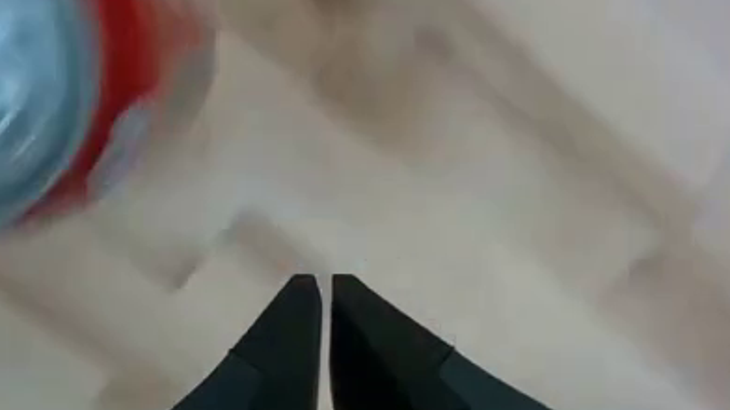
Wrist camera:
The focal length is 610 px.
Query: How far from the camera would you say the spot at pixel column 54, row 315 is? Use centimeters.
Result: About 21.6 centimeters.
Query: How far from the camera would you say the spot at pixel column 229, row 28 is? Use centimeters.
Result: About 19.9 centimeters.
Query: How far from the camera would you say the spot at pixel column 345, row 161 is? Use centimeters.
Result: About 21.6 centimeters.
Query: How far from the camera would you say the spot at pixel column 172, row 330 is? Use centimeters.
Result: About 22.4 centimeters.
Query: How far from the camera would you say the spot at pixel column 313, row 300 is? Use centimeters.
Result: About 9.4 centimeters.
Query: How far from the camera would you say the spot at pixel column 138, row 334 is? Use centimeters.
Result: About 22.2 centimeters.
